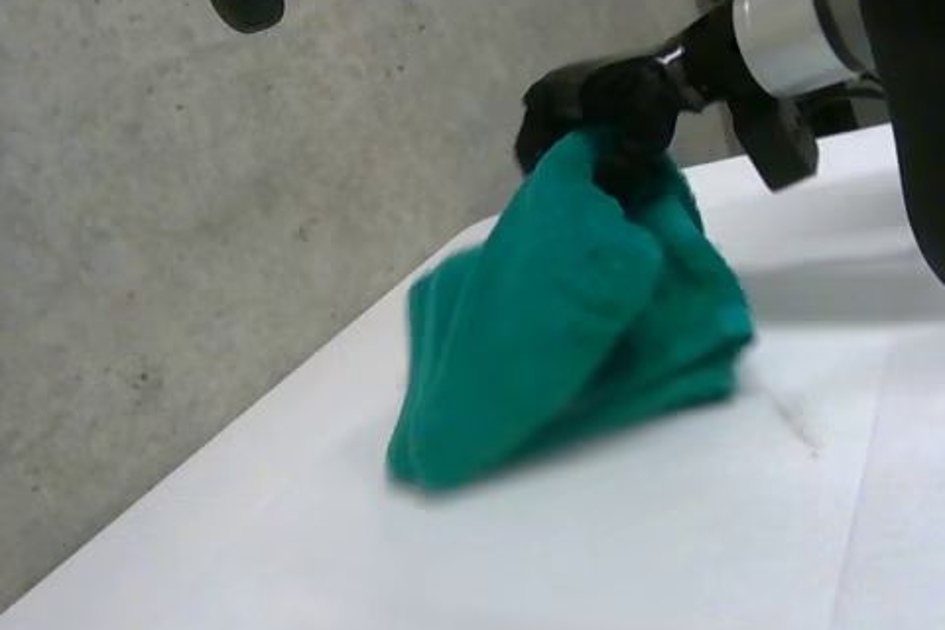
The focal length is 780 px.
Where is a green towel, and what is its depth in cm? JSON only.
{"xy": [597, 317], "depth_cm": 38.4}
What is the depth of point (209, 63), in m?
0.72
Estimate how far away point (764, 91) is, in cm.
39.7
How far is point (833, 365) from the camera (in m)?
0.40
